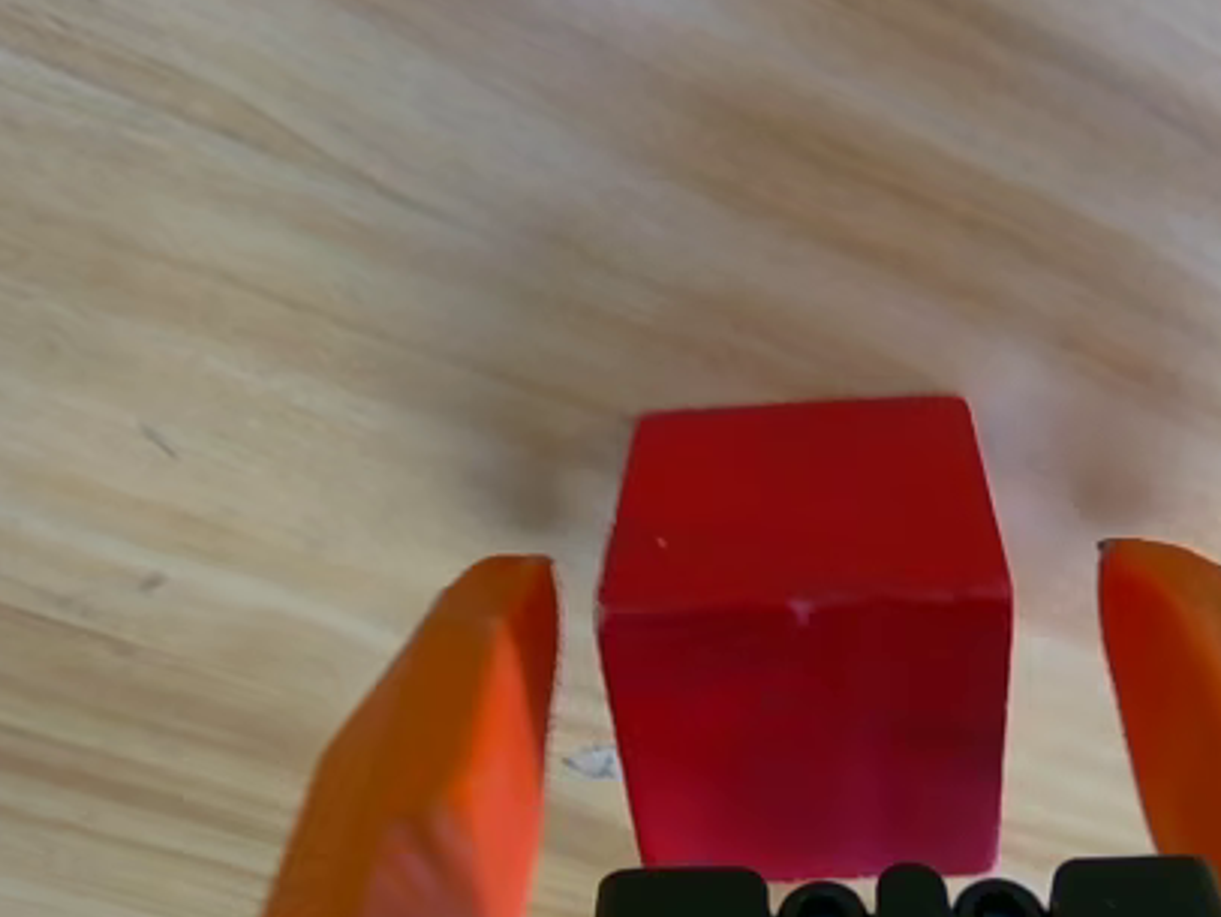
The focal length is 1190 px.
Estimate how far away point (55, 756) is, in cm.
18.1
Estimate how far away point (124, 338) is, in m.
0.142
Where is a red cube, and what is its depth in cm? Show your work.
Position in the image: (804, 641)
Endpoints: (600, 647), (1012, 633)
Apparent span = √((1012 - 600)² + (647 - 633)²) = 412 px
Physical span ≈ 3.8 cm
Depth = focal length × physical span / apparent span = 1190 × 3.8 / 412 = 11.0 cm
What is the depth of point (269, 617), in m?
0.165
